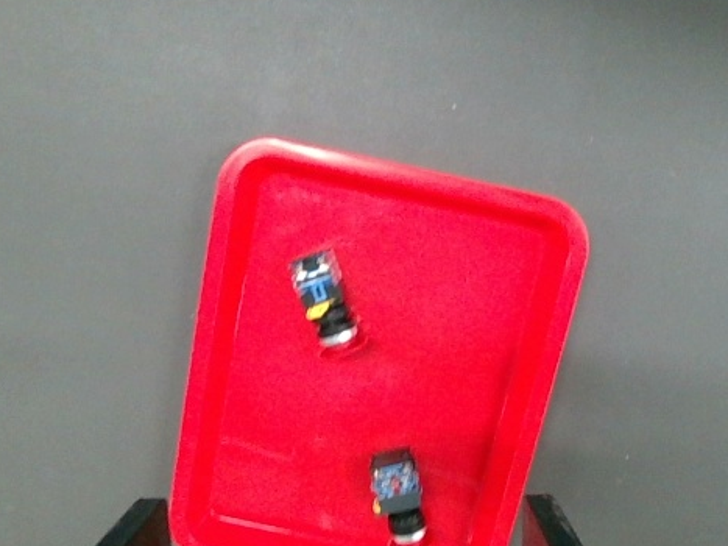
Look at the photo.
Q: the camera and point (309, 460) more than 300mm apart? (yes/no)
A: yes
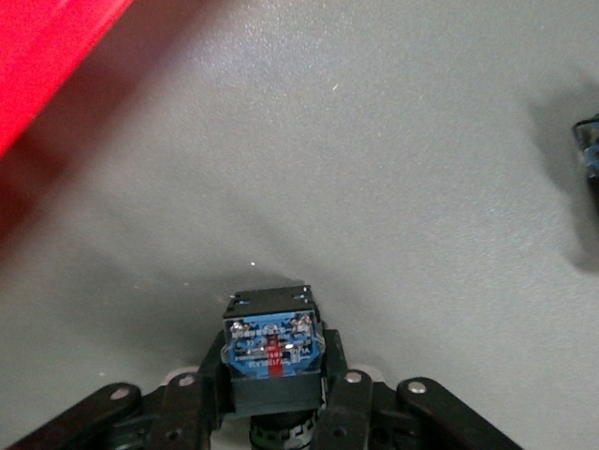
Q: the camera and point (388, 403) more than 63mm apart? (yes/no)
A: yes
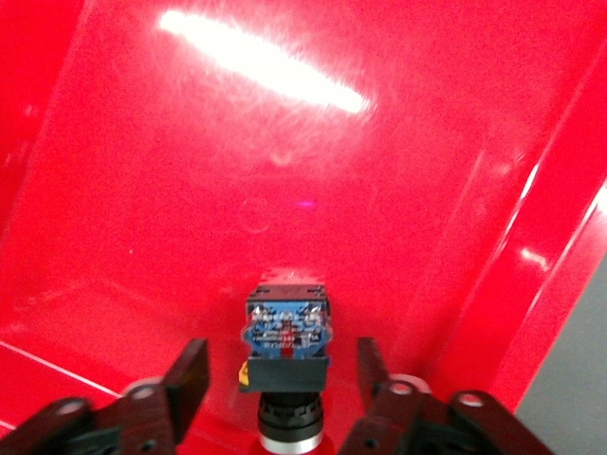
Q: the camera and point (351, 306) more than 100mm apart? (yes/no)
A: yes
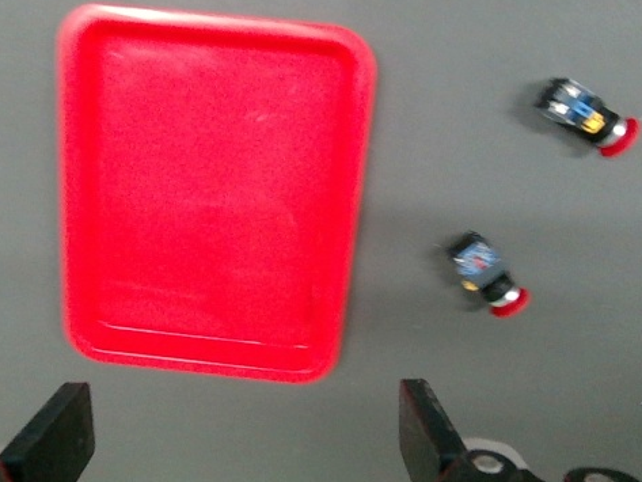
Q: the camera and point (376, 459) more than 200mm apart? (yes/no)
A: yes
